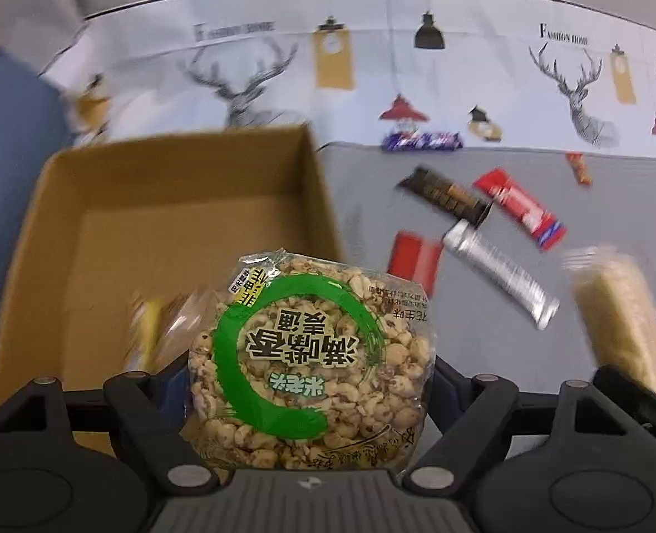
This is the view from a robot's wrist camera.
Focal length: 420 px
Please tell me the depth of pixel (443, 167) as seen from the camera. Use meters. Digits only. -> 0.552
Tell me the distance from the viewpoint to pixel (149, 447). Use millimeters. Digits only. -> 66
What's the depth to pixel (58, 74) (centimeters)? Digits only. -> 43.6
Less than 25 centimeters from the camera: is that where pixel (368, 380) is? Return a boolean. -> true
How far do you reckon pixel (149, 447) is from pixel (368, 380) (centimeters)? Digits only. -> 6.8
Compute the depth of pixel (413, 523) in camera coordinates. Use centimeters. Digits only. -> 5.1
